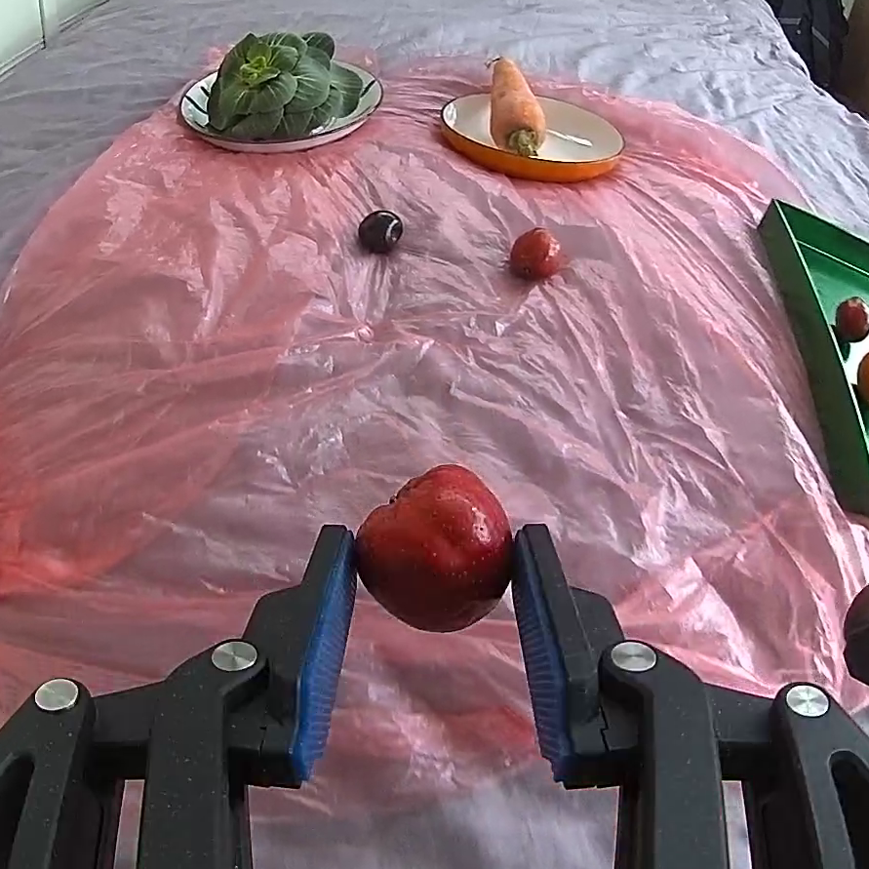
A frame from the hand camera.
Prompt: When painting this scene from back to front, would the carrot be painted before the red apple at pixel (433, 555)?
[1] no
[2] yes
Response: 2

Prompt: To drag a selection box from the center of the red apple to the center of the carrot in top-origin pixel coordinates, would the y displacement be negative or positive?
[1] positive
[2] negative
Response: 2

